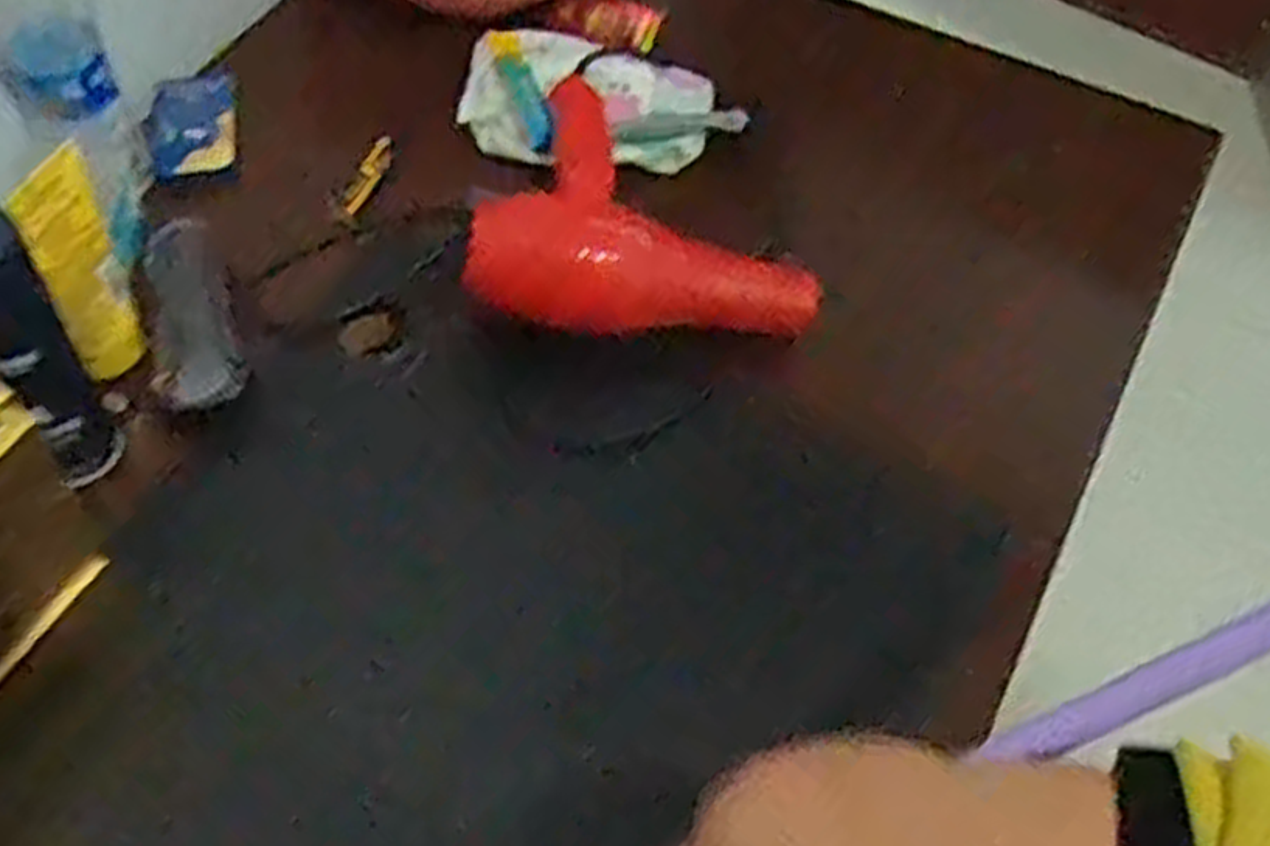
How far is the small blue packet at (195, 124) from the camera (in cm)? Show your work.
Edges: (195, 74), (195, 176)
Actual size ≈ 7.3 cm
Apparent size = 176 − 74 = 102 px
Focal length ≈ 1240 px
Depth = focal length × actual size / apparent size = 1240 × 7.3 / 102 = 88.7 cm
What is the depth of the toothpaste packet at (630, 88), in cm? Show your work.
Edges: (469, 66), (745, 128)
Actual size ≈ 20.4 cm
Apparent size = √((745 − 469)² + (128 − 66)²) = 283 px
Depth = focal length × actual size / apparent size = 1240 × 20.4 / 283 = 89.4 cm
